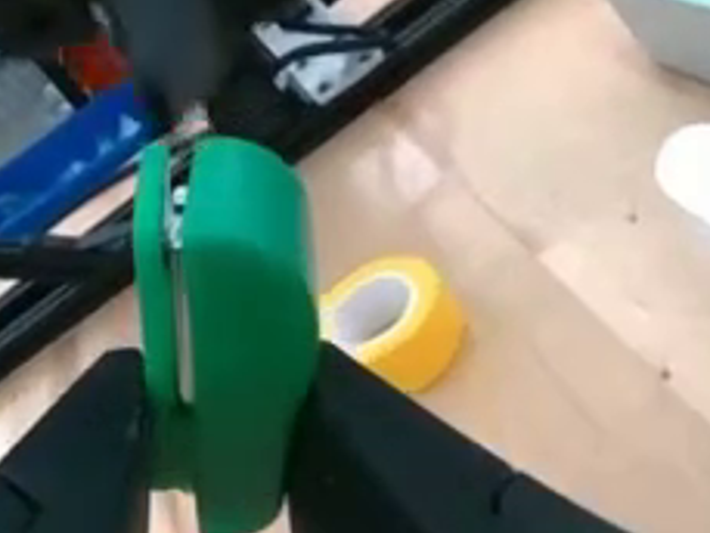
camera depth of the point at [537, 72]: 551 millimetres
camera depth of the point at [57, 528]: 63 millimetres
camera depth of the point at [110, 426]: 81 millimetres
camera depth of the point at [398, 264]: 445 millimetres
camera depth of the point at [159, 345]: 91 millimetres
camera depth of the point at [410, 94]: 611 millimetres
